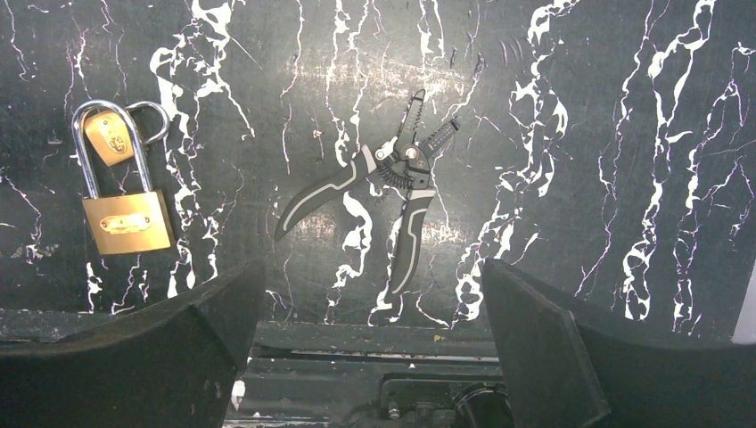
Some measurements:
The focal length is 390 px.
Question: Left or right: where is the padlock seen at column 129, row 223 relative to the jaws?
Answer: Left

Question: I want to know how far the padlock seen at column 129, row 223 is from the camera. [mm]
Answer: 291 mm

